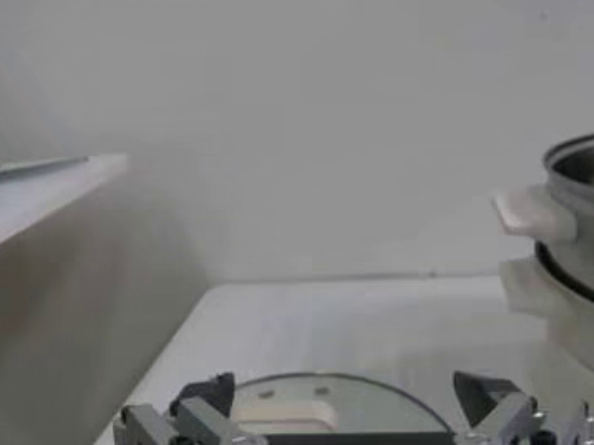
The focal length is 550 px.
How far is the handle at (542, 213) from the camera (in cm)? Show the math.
Actual size ≈ 4.8 cm
Opposite edges: (498, 213), (571, 213)
Size in pixels = 571 - 498 = 73 px
Distance from the camera = focal length * actual size / size in pixels = 550 * 4.8 / 73 = 36.2 cm
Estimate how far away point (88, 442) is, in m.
0.939
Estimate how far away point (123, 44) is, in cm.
69.3
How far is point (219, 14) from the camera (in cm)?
66.5
